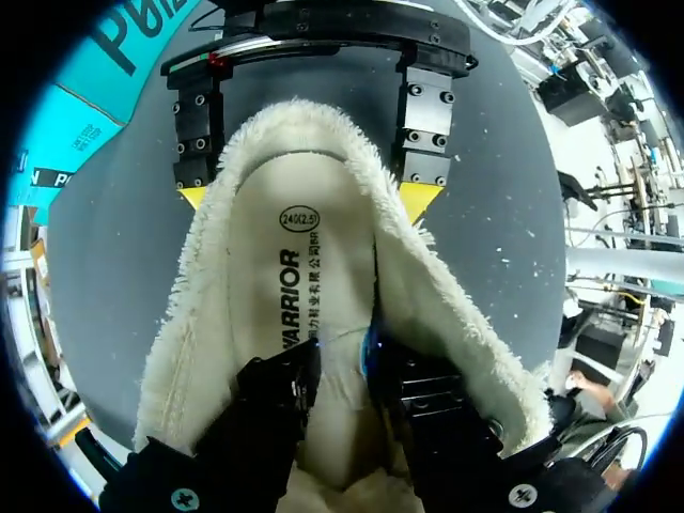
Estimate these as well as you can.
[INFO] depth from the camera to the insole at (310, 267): 10.0cm.
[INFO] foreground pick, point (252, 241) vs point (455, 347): Point (455, 347).
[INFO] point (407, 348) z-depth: 8.7cm.
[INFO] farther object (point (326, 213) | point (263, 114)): Point (326, 213).
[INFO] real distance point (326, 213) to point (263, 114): 5.0cm.
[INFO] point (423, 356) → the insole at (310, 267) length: 6.1cm.
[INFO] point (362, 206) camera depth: 9.8cm.
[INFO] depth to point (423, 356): 8.0cm.
